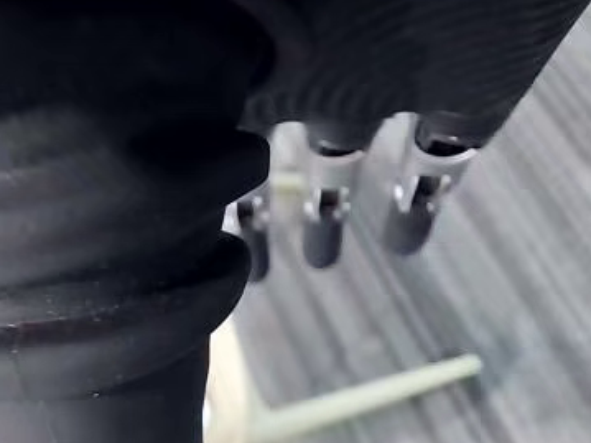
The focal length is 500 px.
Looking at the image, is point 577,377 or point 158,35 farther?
point 577,377

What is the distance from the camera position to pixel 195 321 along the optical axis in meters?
0.06

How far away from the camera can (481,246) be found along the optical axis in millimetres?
681

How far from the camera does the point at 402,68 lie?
9.1cm

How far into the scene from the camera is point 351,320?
2.699 feet

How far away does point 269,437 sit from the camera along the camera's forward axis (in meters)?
0.44

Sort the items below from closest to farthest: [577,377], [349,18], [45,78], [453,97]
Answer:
[45,78] → [349,18] → [453,97] → [577,377]

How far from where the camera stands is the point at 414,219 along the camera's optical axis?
17.5cm

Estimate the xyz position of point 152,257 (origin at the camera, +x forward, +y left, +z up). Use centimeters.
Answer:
(5.9, 1.7, -0.4)

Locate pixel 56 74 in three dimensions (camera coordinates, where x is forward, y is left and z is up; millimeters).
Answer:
(47, 22, 14)

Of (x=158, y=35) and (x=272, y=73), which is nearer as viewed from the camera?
(x=158, y=35)

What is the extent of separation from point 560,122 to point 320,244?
531mm

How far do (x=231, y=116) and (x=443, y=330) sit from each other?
711 millimetres

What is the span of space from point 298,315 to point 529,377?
1.280 ft

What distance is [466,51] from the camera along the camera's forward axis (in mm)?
90

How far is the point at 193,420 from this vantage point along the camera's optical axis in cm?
7.4

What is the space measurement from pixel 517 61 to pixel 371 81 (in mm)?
27

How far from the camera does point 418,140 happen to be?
0.14 metres

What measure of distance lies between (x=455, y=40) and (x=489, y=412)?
2.312 feet

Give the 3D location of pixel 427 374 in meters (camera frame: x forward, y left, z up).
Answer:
(0.635, -0.170, -0.199)

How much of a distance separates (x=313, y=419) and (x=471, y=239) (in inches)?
13.59

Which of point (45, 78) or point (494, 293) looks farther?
point (494, 293)

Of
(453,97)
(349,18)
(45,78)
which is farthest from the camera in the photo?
(453,97)
